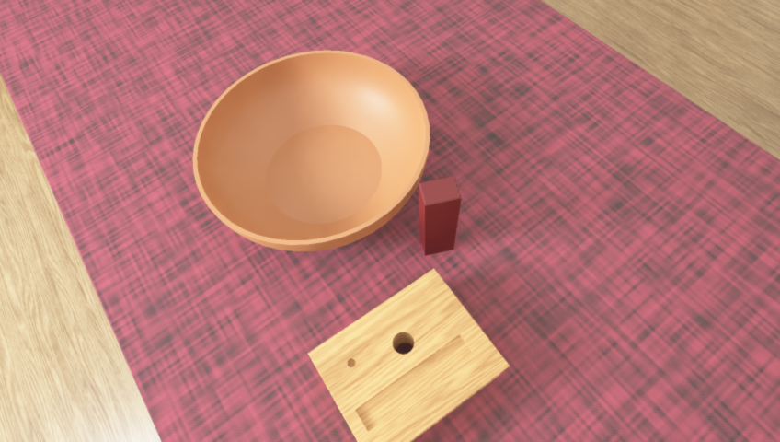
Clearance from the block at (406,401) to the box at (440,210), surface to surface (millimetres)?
26

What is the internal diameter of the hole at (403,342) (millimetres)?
16

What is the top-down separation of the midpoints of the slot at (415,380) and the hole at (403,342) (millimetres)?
27

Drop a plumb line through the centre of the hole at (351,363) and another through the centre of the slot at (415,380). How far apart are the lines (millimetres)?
46

